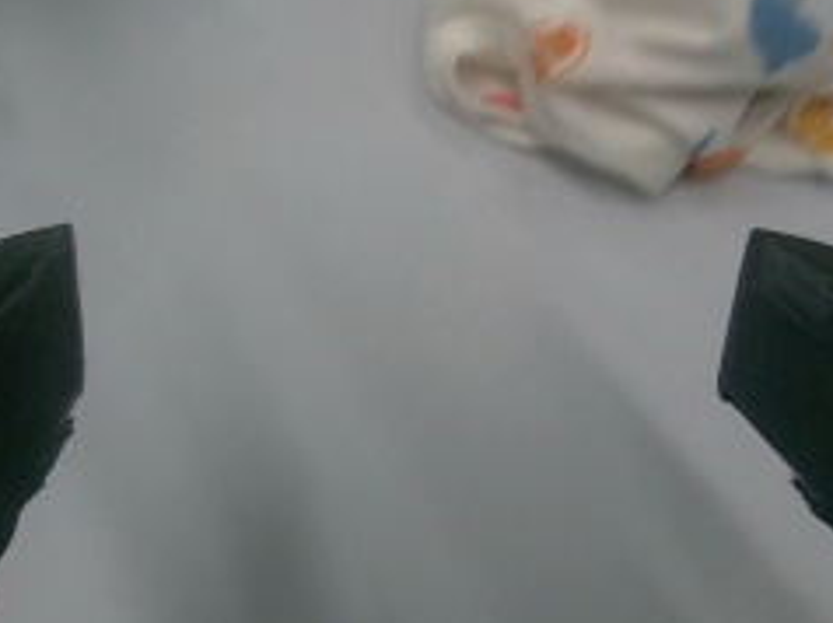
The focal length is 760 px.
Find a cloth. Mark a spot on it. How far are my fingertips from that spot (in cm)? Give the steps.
Where the fingertips would meet: pixel (384, 267), depth ≈ 11.2 cm
Cloth: pixel (628, 50), depth ≈ 20.9 cm
Ahead = object depth - fingertip depth = 20.9 - 11.2 = 9.7 cm
Right of the fingertips ≈ 7.5 cm
Down from the fingertips ≈ -5.4 cm
Straight-line distance = sqrt(ahead^2 + right^2 + down^2) = sqrt(9.7^2 + 7.5^2 + (-5.4)^2) = 13.4 cm
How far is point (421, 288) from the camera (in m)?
0.212
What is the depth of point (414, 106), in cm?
26.1
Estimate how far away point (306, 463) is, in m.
0.180
